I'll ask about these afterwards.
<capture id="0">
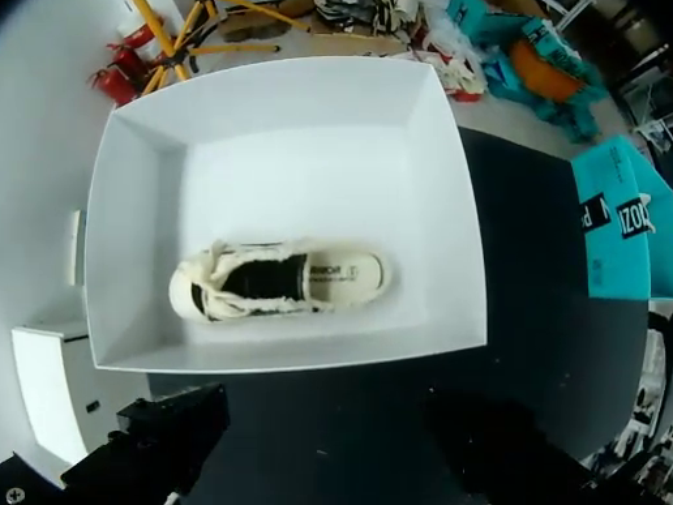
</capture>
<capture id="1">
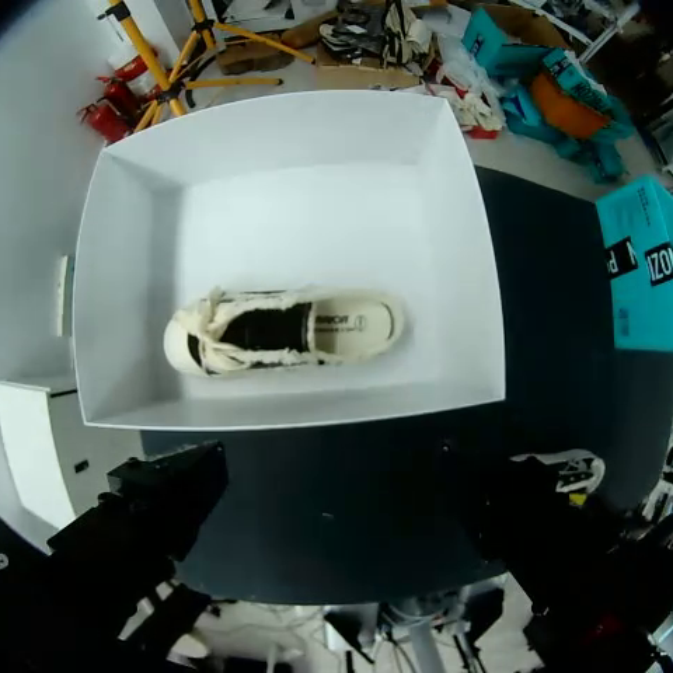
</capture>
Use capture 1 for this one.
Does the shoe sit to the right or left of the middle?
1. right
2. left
2. left
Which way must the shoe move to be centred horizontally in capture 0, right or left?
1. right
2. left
1. right
